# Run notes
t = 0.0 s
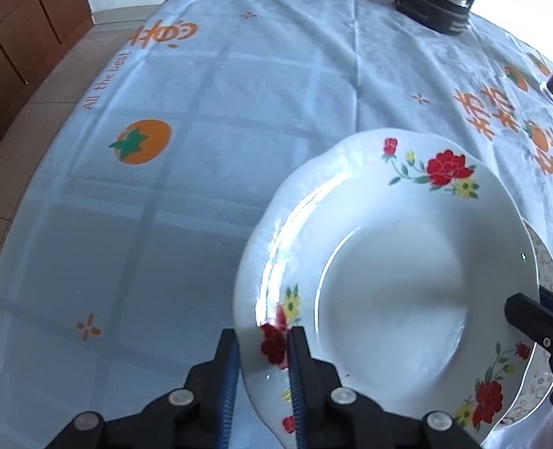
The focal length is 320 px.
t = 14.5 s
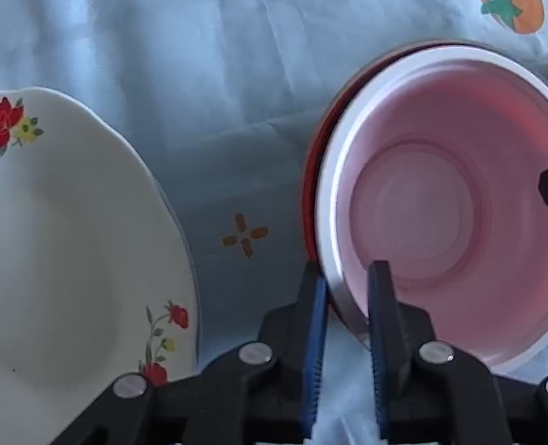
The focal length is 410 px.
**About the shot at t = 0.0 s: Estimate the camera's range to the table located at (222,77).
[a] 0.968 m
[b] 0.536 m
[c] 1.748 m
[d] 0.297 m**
[d]

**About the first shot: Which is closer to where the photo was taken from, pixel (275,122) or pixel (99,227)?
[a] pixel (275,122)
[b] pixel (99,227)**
[b]

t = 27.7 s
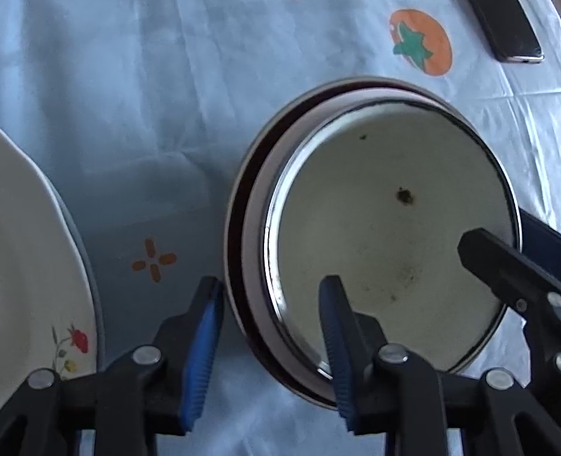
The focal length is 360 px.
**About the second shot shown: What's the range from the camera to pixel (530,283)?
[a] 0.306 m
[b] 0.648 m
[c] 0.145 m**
[c]

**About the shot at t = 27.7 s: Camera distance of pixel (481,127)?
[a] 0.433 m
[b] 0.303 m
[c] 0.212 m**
[c]

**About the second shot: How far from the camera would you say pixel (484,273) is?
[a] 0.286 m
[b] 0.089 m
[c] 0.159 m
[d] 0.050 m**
[c]

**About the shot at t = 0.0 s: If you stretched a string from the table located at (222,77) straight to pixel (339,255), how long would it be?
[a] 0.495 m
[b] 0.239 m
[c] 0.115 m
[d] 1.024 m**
[b]

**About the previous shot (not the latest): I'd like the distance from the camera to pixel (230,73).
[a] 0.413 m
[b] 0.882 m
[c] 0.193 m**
[c]

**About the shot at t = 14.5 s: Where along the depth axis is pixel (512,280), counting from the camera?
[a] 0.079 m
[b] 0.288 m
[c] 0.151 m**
[c]

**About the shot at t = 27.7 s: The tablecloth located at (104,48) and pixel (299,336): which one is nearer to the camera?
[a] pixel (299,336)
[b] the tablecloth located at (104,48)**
[a]

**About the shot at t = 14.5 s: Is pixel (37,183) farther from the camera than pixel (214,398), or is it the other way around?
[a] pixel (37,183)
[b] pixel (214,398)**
[a]

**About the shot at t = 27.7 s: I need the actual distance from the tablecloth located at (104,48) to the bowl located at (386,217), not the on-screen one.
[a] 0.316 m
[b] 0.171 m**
[b]

